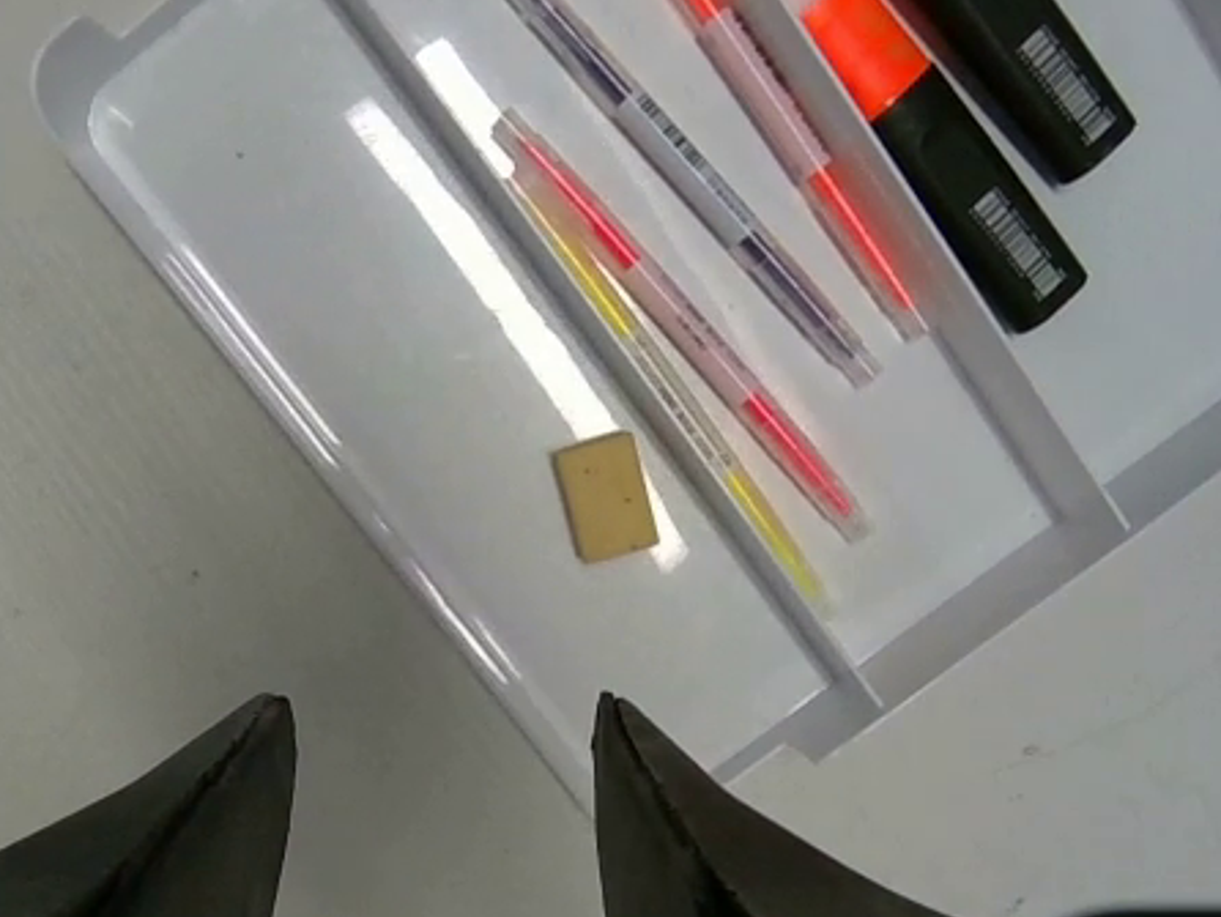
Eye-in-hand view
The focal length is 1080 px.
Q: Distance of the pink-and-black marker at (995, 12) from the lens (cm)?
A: about 27.3 centimeters
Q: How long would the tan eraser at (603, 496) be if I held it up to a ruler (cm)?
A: about 3.4 centimeters
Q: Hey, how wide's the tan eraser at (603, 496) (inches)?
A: about 0.9 inches
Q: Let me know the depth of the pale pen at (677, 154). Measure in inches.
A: about 11.3 inches
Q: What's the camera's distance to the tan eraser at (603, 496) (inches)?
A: about 11.8 inches
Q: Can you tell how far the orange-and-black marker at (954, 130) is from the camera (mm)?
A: about 278 millimeters
